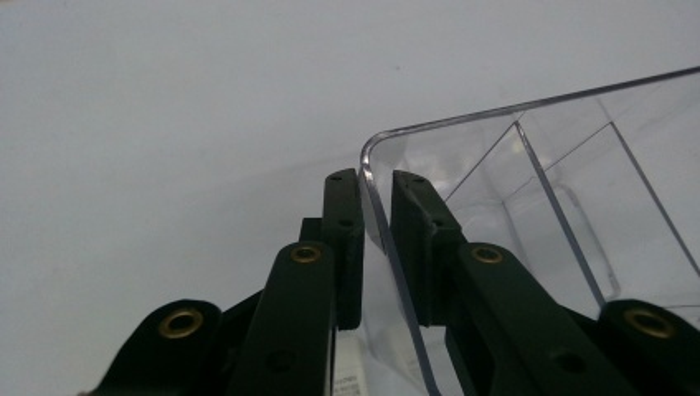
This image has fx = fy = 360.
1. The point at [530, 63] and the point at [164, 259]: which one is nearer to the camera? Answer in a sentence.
From the camera's viewpoint, the closer of the point at [530, 63] and the point at [164, 259] is the point at [164, 259].
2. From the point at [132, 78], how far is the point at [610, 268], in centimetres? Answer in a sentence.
The 3D distance between the point at [132, 78] and the point at [610, 268] comes to 27.9cm.
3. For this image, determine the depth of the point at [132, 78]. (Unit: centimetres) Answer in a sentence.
Looking through the camera, the point at [132, 78] is about 20.7cm away.
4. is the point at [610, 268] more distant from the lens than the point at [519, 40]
no
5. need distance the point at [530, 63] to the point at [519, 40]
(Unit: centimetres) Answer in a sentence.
The actual distance between the point at [530, 63] and the point at [519, 40] is close to 1.8cm.
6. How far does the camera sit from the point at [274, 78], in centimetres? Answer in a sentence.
In this image, the depth of the point at [274, 78] is roughly 21.0cm.
